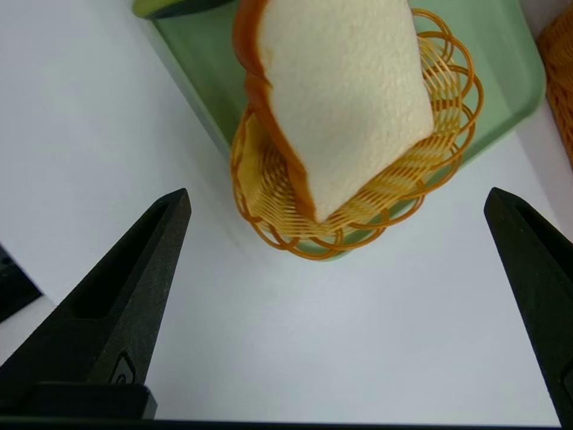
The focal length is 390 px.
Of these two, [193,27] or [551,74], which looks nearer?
[193,27]

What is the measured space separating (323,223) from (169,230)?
0.15 m

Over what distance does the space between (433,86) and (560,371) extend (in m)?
0.23

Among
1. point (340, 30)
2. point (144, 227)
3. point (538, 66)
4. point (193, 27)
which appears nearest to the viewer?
point (144, 227)

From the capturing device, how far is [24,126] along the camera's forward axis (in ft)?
0.76

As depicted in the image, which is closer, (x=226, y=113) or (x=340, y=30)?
(x=340, y=30)

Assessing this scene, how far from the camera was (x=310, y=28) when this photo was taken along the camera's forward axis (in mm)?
186

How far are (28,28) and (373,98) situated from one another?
0.20 metres

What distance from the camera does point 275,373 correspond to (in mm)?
281

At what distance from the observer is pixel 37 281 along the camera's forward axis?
237mm

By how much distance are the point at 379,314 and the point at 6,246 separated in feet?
0.84

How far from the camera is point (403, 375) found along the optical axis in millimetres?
313

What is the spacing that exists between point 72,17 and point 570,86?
36.9cm

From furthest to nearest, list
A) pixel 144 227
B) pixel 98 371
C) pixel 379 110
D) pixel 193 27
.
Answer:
pixel 193 27, pixel 379 110, pixel 144 227, pixel 98 371

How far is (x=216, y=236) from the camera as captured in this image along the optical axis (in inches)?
10.40

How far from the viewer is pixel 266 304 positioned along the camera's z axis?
0.28 metres

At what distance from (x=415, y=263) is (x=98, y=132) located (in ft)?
0.81

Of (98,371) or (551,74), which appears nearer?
(98,371)

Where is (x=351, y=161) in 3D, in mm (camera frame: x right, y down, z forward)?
(40, -32, 233)

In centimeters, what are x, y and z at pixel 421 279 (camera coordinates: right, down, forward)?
(11.0, 5.3, 31.2)

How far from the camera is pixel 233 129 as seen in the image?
26.2 centimetres

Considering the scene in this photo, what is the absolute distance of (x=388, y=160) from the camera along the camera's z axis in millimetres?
251

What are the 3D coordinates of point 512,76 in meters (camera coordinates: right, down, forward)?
(0.195, -0.119, 0.324)
